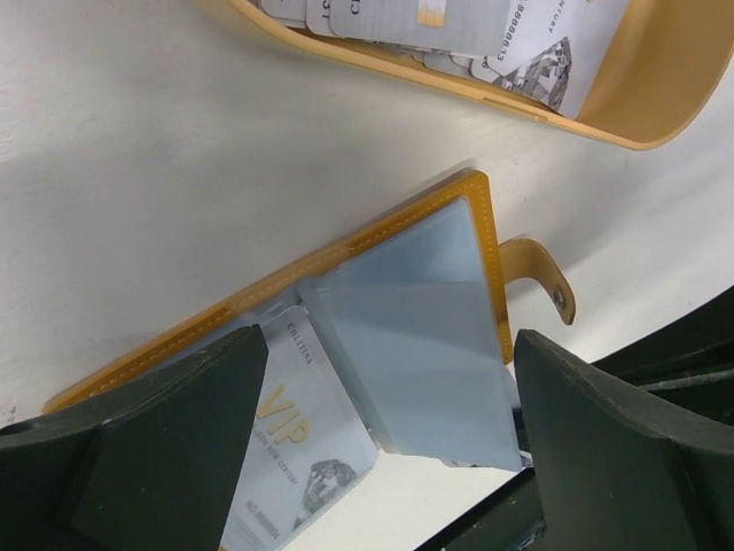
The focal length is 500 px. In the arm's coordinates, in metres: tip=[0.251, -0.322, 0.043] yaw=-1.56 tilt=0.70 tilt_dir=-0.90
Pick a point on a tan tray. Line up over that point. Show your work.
Tan tray: pixel (677, 35)
Spot straight below the gripper: (356, 305)
Offset right in the image ≈ 0.133 m
Offset up in the image ≈ 0.080 m
Image right, in the arm's axes = (cos(yaw), sin(yaw)) = (cos(-1.56), sin(-1.56)) = (0.011, -1.000)
Image up, in the arm's axes = (-sin(yaw), cos(yaw)) = (1.000, 0.011)
Move = offset right × image right + offset up × image up = 0.133 × (0.011, -1.000) + 0.080 × (1.000, 0.011) = (0.081, -0.132) m
Target = tip + move = (0.251, -0.322) + (0.081, -0.132) = (0.332, -0.454) m
Distance to move = √(0.081² + (-0.132)²) = 0.155 m
Lined up to begin with (within 0.02 m)? 0.155 ≥ 0.02, so no
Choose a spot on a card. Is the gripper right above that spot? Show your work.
Card: pixel (454, 25)
Spot straight below the gripper: (356, 305)
Offset right in the image ≈ 0.028 m
Offset up in the image ≈ 0.083 m
Image right, in the arm's axes = (cos(yaw), sin(yaw)) = (cos(-1.56), sin(-1.56)) = (0.011, -1.000)
Image up, in the arm's axes = (-sin(yaw), cos(yaw)) = (1.000, 0.011)
Move = offset right × image right + offset up × image up = 0.028 × (0.011, -1.000) + 0.083 × (1.000, 0.011) = (0.083, -0.027) m
Target = tip + move = (0.251, -0.322) + (0.083, -0.027) = (0.334, -0.349) m
Distance to move = √(0.083² + (-0.027)²) = 0.087 m
Lined up (within 0.02 m)? 0.087 ≥ 0.02, so no
